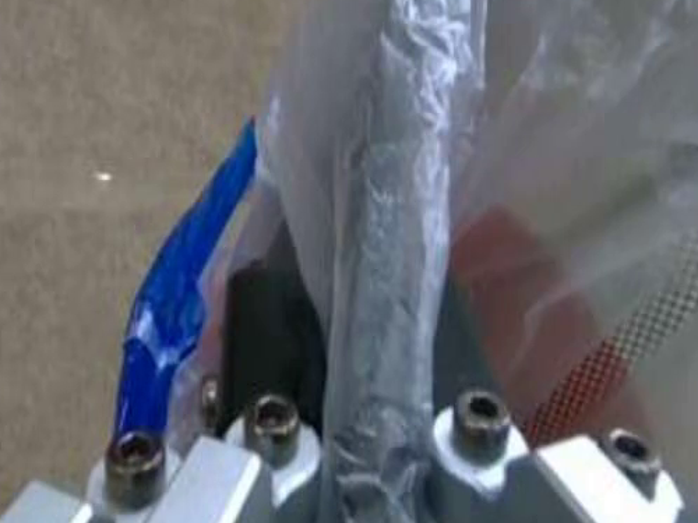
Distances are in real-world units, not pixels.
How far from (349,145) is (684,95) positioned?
9.5 cm

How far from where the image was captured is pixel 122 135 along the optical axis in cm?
63.5

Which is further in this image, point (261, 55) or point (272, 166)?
point (261, 55)

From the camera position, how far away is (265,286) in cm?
11.7

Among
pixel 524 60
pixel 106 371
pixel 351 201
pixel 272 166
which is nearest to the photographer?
pixel 351 201

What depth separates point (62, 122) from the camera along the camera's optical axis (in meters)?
0.608

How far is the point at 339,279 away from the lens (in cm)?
10.3

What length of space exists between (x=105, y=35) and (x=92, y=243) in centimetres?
20.1

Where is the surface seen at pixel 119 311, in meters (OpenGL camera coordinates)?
(-0.192, -0.031, -0.553)

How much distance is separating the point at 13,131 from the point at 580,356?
53.2 cm

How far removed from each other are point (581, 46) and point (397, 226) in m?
0.074

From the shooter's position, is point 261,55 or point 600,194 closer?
point 600,194

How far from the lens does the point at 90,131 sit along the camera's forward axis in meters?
0.619

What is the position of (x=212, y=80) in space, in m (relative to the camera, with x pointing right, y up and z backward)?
(-0.148, 0.148, -0.728)

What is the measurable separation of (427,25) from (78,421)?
46.4cm

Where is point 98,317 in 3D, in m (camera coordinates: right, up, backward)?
(-0.206, -0.034, -0.542)

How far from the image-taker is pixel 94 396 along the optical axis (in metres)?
0.512

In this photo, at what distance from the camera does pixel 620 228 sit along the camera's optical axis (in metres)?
0.190

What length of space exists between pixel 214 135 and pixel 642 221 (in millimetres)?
555

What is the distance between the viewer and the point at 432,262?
10.0cm

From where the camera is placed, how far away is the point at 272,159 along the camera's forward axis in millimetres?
126

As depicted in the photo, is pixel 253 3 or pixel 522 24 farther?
pixel 253 3

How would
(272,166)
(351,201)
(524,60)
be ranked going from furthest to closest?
(524,60), (272,166), (351,201)
